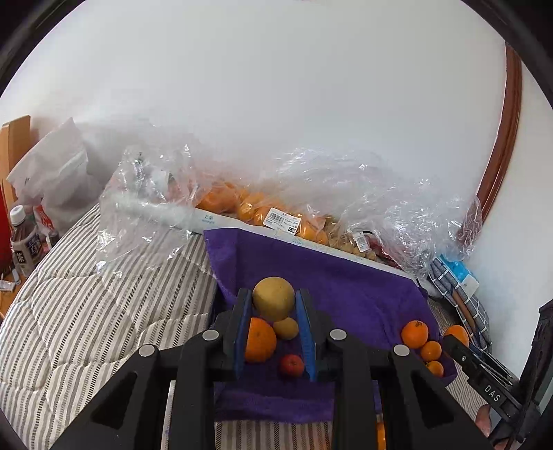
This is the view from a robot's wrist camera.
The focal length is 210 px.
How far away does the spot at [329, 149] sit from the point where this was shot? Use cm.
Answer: 38.0 centimeters
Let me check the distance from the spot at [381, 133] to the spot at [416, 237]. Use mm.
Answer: 228 millimeters
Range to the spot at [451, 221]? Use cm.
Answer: 29.8 centimeters
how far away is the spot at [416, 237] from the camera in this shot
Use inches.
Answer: 14.0 inches
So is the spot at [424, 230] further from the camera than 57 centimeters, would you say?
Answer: no
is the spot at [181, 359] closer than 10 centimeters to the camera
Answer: yes
